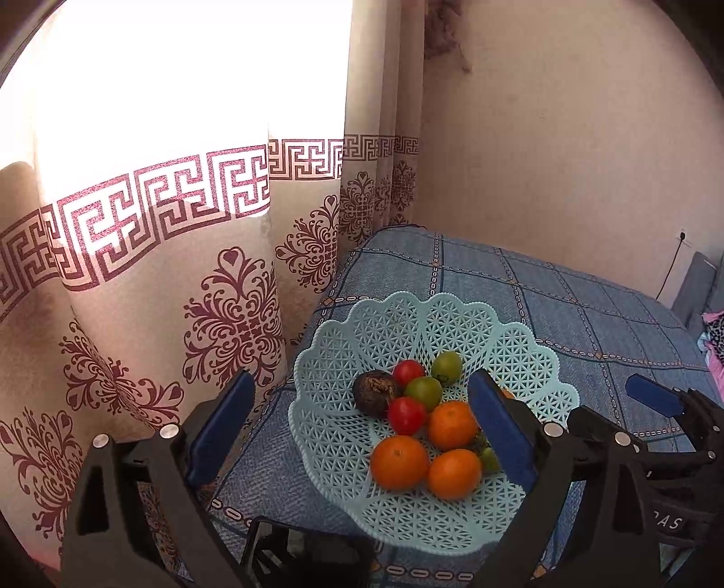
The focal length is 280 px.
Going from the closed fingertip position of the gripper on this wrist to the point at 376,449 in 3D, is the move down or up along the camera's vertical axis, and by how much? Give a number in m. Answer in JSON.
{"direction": "down", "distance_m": 0.063}

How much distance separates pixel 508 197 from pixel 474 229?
0.678 ft

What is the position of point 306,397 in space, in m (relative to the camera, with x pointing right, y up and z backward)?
(-0.034, -0.065, -0.169)

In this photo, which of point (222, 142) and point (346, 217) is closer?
point (222, 142)

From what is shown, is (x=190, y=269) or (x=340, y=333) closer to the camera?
(x=190, y=269)

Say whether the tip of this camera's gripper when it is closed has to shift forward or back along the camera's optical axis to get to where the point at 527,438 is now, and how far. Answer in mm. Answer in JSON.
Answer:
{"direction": "back", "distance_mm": 68}

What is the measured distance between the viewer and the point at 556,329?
302 millimetres

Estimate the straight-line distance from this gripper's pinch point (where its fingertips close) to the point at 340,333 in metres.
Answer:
0.09

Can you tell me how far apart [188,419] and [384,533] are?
0.10 meters

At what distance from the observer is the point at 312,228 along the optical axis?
0.33 m

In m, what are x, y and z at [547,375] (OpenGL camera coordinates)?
(0.160, -0.066, -0.190)

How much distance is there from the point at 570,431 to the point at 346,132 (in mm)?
494

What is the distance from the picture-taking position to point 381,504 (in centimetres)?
13.1

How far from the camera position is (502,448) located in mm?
74

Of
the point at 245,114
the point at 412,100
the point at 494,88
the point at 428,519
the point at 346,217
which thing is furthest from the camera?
the point at 494,88

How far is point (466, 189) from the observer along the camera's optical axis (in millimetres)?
1005

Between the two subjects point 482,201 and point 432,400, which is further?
point 482,201

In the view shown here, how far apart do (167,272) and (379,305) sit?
171mm

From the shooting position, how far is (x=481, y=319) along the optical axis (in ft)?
0.80

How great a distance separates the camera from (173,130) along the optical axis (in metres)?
0.11

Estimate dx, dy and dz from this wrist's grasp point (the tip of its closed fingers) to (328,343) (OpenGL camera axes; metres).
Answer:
(-0.023, -0.001, -0.080)

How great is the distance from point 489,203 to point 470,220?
4.46 inches

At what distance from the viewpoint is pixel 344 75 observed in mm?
251

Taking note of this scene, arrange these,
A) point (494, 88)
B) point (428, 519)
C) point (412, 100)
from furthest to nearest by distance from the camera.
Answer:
point (494, 88) → point (412, 100) → point (428, 519)

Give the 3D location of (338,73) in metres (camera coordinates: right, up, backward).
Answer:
(-0.024, 0.258, -0.245)

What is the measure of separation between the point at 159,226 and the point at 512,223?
1189 millimetres

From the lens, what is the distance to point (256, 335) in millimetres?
228
